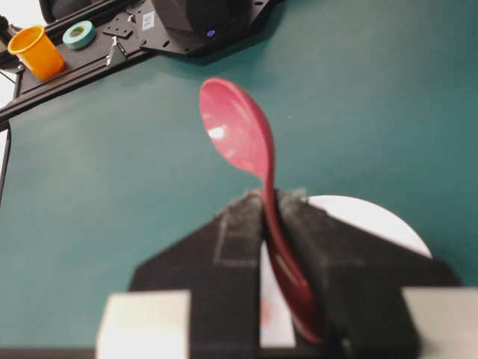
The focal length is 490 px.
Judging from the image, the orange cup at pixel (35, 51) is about 8 cm long.
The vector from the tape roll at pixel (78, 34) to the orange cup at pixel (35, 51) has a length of 10 cm.
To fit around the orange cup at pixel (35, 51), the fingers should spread 5 cm.
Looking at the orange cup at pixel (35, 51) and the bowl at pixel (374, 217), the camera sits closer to the bowl.
